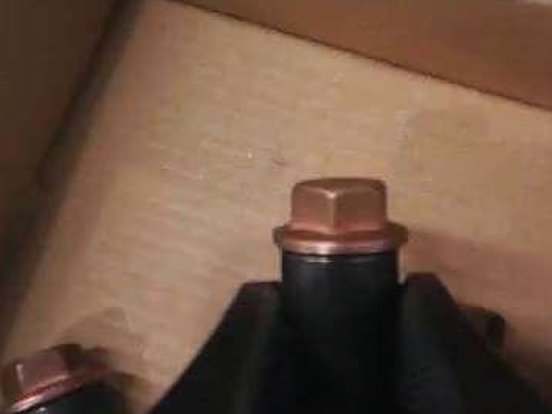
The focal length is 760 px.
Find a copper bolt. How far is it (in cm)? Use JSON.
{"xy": [338, 213], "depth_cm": 10.3}
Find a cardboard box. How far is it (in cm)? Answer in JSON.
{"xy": [110, 69], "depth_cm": 16.1}
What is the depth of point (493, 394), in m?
0.087
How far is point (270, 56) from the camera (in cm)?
15.8
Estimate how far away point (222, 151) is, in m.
0.154
